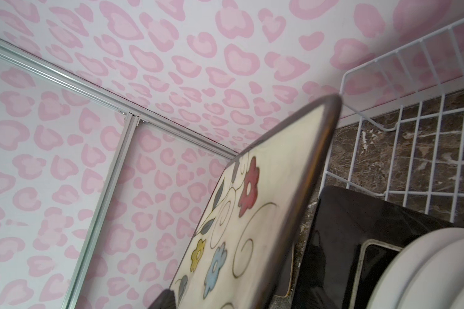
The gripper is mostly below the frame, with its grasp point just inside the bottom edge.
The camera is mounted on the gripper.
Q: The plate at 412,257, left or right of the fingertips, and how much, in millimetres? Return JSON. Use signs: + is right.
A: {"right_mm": 137}
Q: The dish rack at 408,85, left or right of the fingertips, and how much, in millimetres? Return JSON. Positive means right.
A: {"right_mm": 286}
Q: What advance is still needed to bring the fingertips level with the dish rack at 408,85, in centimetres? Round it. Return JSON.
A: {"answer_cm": 32}
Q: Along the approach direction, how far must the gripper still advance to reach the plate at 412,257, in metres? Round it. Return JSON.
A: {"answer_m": 0.06}
